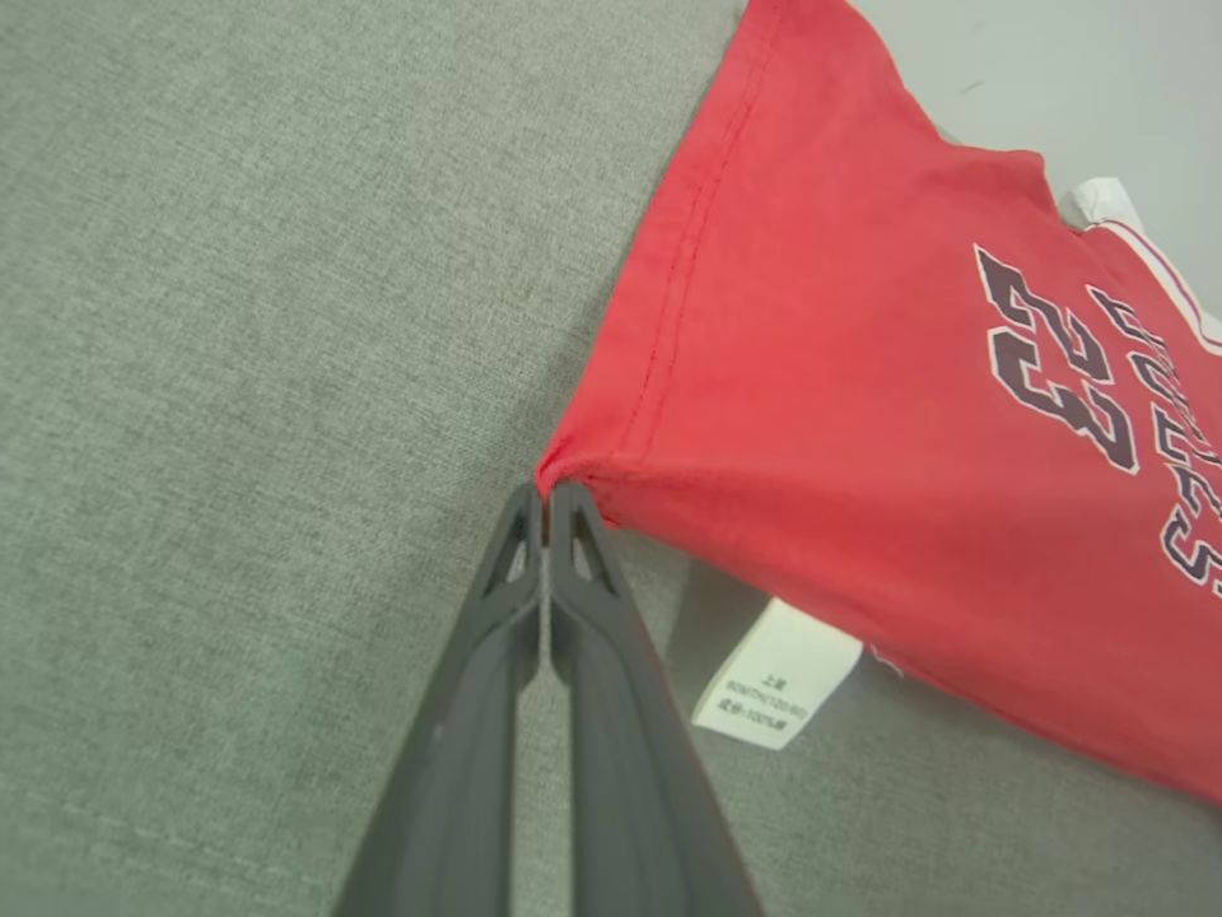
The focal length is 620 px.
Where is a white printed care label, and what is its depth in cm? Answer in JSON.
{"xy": [794, 657], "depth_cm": 13.7}
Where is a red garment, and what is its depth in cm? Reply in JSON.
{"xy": [919, 409], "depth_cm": 19.2}
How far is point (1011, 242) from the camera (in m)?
0.268
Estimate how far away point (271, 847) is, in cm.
10.6
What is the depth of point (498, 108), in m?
0.181
